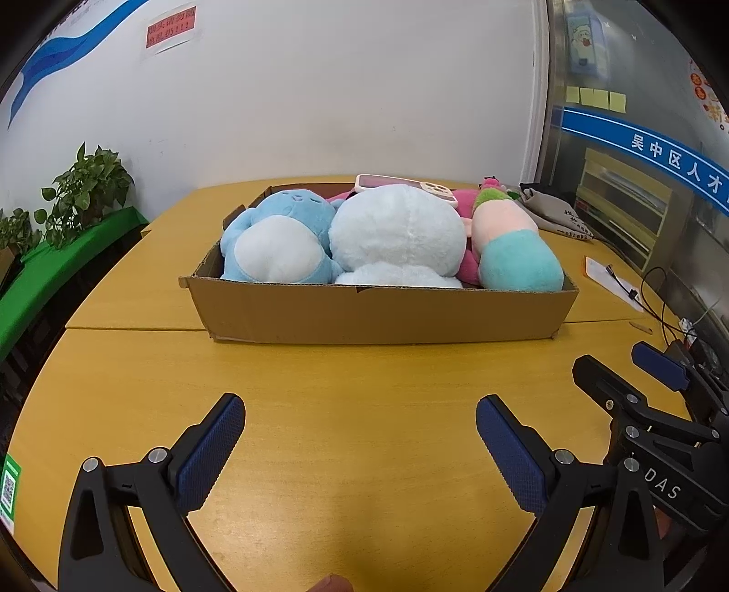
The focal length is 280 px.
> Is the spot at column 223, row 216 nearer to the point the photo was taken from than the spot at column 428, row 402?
no
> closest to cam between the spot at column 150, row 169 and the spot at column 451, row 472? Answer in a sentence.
The spot at column 451, row 472 is closer.
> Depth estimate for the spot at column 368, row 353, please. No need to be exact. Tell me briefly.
0.29 meters or so.
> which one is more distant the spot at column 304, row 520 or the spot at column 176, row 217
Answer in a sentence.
My answer is the spot at column 176, row 217.
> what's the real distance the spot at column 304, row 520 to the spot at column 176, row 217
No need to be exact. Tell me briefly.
Straight line: 0.79 meters.
